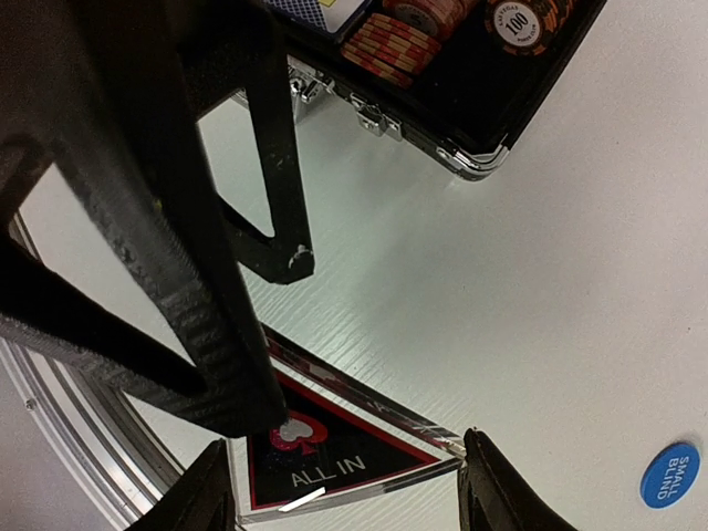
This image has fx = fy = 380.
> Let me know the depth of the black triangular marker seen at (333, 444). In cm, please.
About 8.7 centimetres.
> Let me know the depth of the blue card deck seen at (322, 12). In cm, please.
About 17.5 centimetres.
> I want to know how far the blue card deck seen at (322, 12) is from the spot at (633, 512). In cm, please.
About 37.2 centimetres.
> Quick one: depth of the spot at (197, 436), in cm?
About 22.5 centimetres.
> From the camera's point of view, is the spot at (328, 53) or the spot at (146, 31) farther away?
The spot at (328, 53).
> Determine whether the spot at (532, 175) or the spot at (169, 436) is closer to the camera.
The spot at (532, 175).
